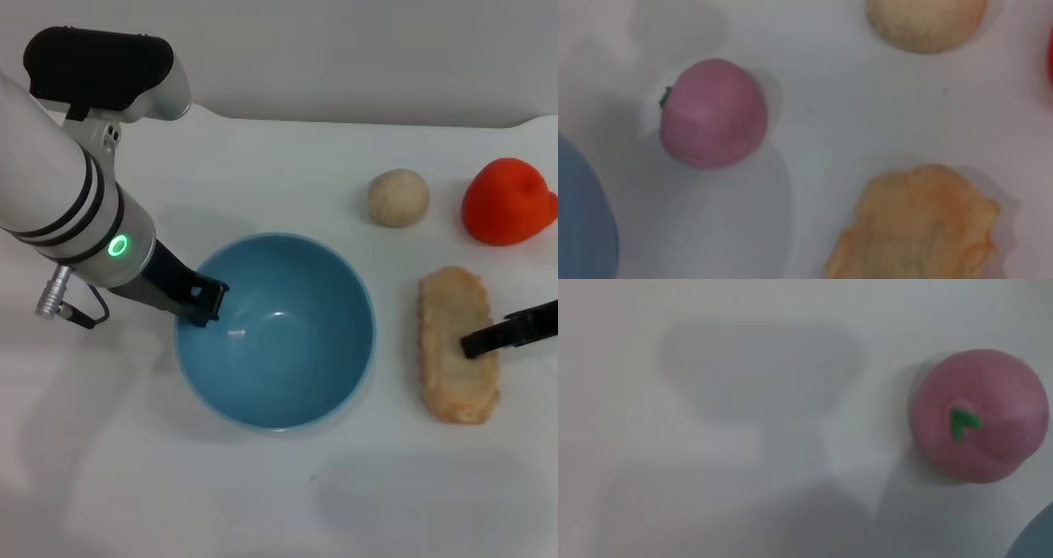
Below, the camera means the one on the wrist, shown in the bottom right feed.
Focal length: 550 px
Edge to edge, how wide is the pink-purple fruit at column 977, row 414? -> approx. 2.6 inches
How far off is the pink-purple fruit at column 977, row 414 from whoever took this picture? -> approx. 9.9 inches
